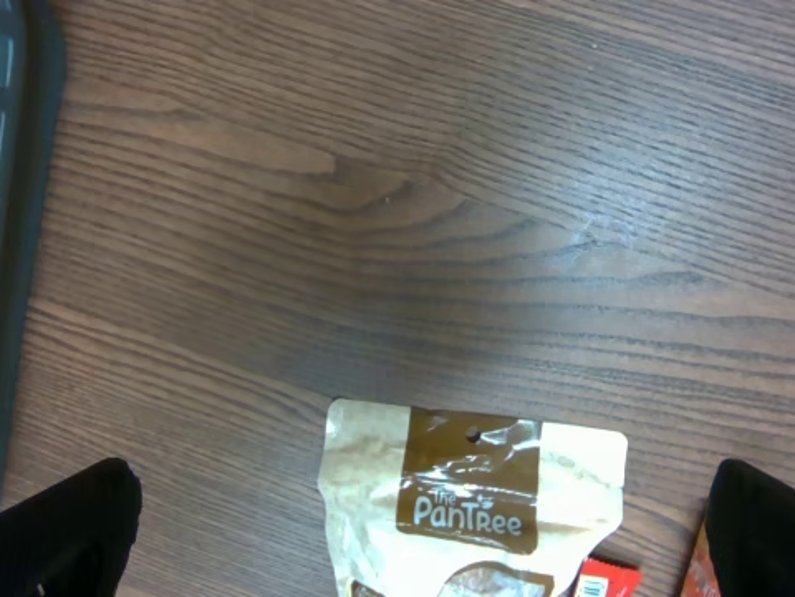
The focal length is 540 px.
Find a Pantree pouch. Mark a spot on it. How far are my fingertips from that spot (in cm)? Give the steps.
Where the fingertips would meet: at (409, 490), depth ≈ 9.5 cm
Pantree pouch: at (472, 498), depth ≈ 27.1 cm
Forward = object depth − fingertip depth = 27.1 − 9.5 = 17.6 cm
Right of the fingertips ≈ 3.0 cm
Down from the fingertips ≈ 6.6 cm
Distance = √(forward² + right² + down²) = √(17.6² + 3.0² + 6.6²) = 19.0 cm
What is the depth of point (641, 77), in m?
0.248
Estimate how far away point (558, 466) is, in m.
0.276
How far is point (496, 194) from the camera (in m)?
0.263
